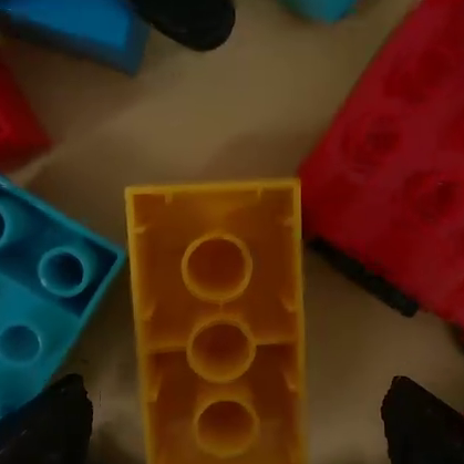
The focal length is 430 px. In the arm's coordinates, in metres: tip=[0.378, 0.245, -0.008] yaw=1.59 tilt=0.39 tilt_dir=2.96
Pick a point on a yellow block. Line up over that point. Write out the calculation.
Yellow block: at (217, 256)
Where the gripper would land: (235, 400)
Error right in the picture ≈ -0.004 m
Error up in the picture ≈ 0.032 m
Picture right, in the arm's axes = (cos(yaw), sin(yaw)) = (cos(1.59), sin(1.59)) = (-0.019, 1.000)
Picture up, in the arm's axes = (-sin(yaw), cos(yaw)) = (-1.000, -0.019)
Move = error right × picture right + error up × picture up = -0.004 × (-0.019, 1.000) + 0.032 × (-1.000, -0.019) = (-0.032, -0.005) m
Goal = tip + move = (0.378, 0.245) + (-0.032, -0.005) = (0.346, 0.240) m
Length of the move = √((-0.032)² + (-0.005)²) = 0.032 m
Lined up before the move (within 0.02 m)? 0.032 ≥ 0.02, so no
